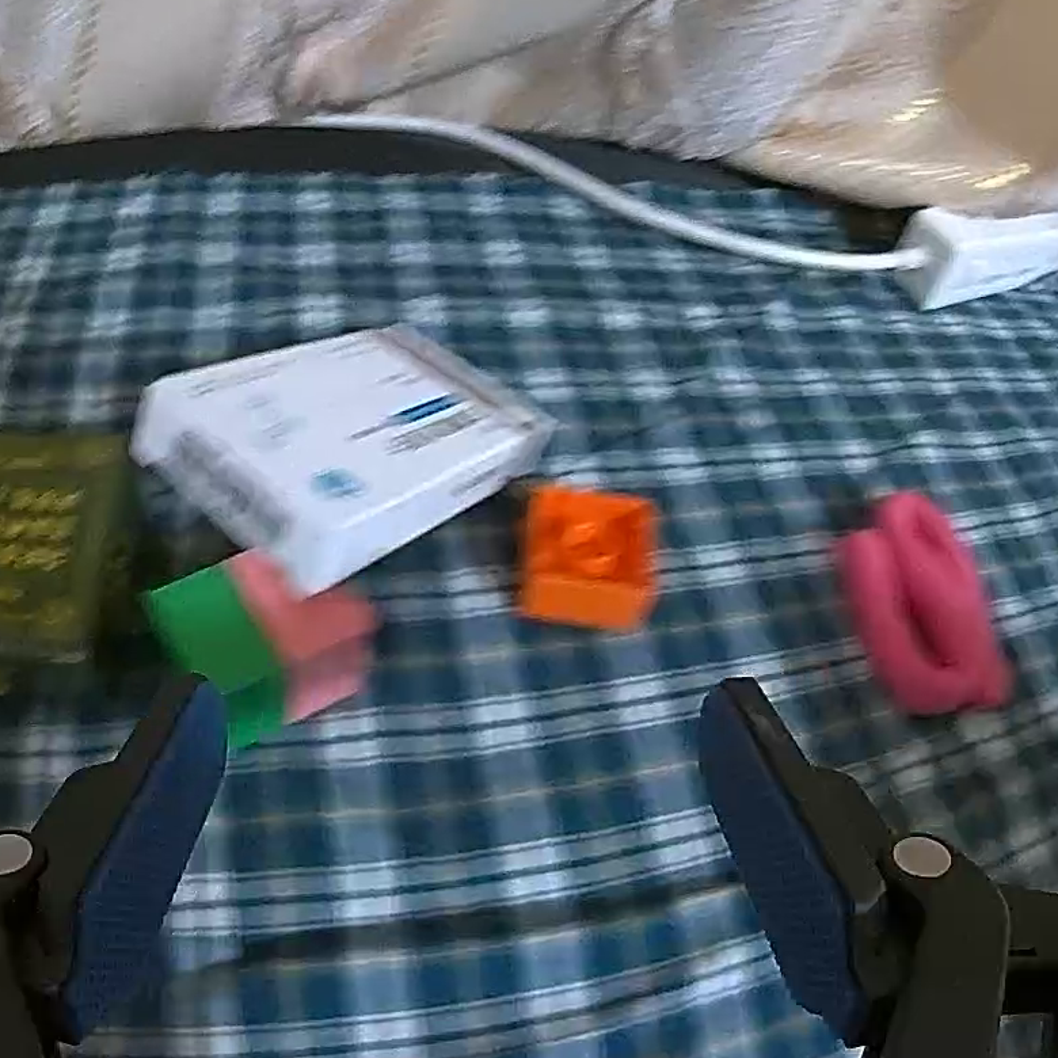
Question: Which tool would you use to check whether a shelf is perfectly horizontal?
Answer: A spirit level

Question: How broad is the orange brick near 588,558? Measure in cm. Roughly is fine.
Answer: 4 cm

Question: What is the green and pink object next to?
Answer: It is next to the white box with printing on it.

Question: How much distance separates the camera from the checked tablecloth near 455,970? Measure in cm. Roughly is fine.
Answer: 16 cm

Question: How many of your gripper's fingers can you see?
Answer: Two fingers

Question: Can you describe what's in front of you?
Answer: A checked cloth holds a white printed box, a small orange block, a green and pink object, a looped pink item and a white cable, with my gripper's fingers in the foreground.

